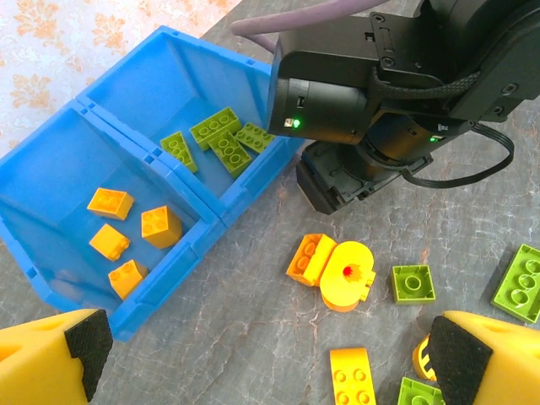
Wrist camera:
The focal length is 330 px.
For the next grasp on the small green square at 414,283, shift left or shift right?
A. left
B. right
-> B.
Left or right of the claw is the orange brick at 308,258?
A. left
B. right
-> B.
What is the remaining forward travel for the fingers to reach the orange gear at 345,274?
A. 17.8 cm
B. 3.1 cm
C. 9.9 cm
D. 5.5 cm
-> A.
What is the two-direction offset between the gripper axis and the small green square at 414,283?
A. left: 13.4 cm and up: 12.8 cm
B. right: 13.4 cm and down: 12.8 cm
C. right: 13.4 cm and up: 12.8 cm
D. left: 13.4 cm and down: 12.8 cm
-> B.
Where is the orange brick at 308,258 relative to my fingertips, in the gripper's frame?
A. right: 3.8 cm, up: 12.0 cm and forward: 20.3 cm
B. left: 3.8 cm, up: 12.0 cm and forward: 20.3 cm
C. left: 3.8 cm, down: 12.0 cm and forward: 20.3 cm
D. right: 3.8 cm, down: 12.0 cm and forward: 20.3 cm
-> D.
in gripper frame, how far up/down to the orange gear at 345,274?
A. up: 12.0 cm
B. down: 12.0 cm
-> B.
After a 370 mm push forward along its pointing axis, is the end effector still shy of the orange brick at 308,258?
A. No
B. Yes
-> A.
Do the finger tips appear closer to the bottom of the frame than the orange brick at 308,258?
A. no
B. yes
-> B.
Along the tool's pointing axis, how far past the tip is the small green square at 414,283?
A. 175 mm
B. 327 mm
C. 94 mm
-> A.
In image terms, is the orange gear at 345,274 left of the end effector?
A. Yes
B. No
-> B.
